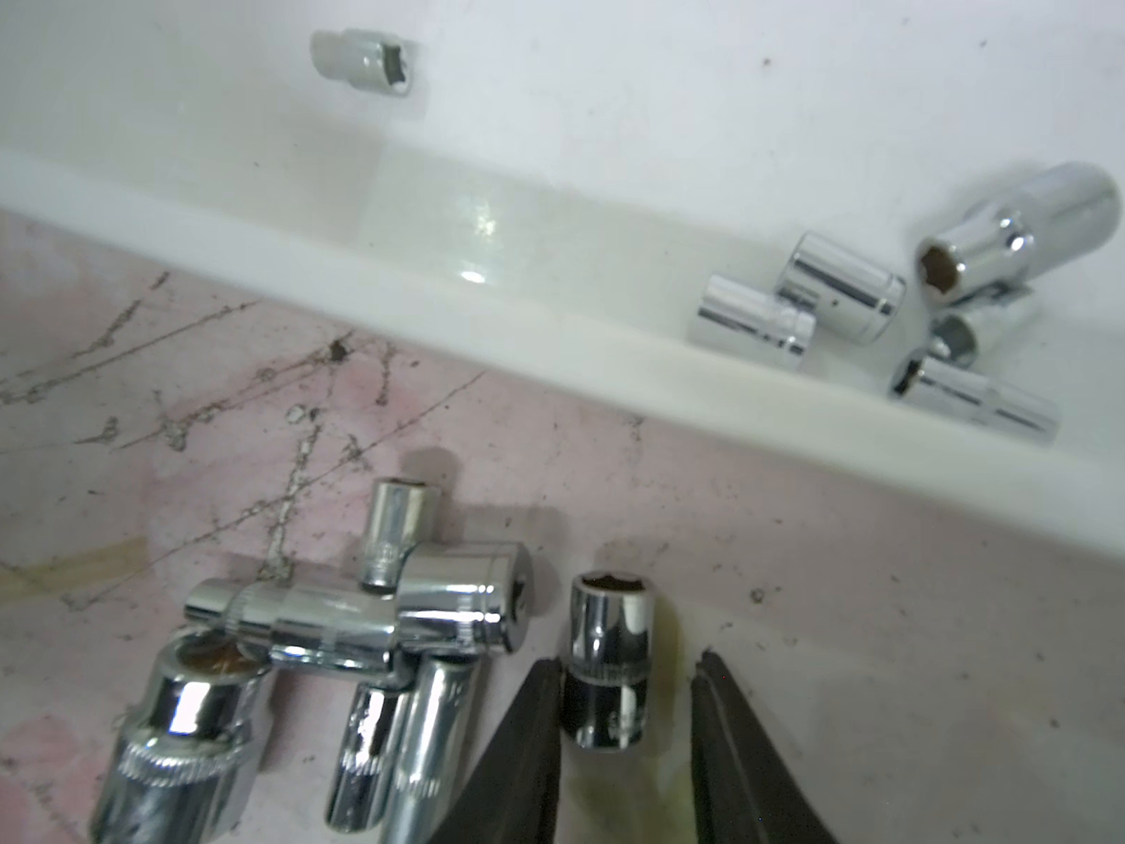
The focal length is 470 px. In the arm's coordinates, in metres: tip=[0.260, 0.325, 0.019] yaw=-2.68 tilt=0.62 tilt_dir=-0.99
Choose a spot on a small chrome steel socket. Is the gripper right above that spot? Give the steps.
Small chrome steel socket: pixel (609, 629)
Where the gripper would land: (622, 684)
Gap right in the image ≈ -0.002 m
Gap up in the image ≈ 0.012 m
Image right, in the arm's axes = (cos(yaw), sin(yaw)) = (cos(-2.68), sin(-2.68)) = (-0.895, -0.445)
Image up, in the arm's axes = (-sin(yaw), cos(yaw)) = (0.445, -0.895)
Move = gap right × image right + gap up × image up = -0.002 × (-0.895, -0.445) + 0.012 × (0.445, -0.895) = (0.007, -0.010) m
Target = tip + move = (0.260, 0.325) + (0.007, -0.010) = (0.267, 0.315) m
Length of the move = √(0.007² + (-0.010)²) = 0.012 m
Lined up (within 0.02 m)? 0.012 < 0.02, so yes
